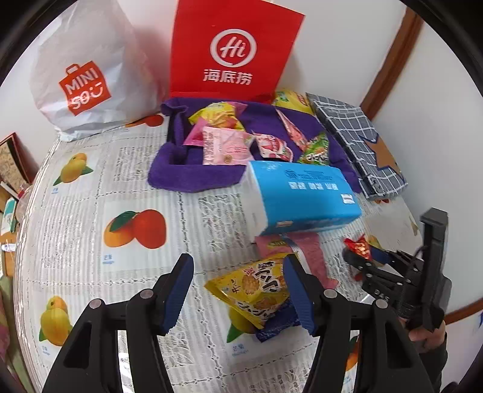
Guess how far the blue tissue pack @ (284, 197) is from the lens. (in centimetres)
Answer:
about 19.4 cm
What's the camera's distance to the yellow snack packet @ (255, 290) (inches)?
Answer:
about 5.9 in
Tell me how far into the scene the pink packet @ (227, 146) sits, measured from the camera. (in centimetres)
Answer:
about 24.2 cm
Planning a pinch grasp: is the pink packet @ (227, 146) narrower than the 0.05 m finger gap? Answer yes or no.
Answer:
no
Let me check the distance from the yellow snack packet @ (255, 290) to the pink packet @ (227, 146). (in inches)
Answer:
about 7.2 in
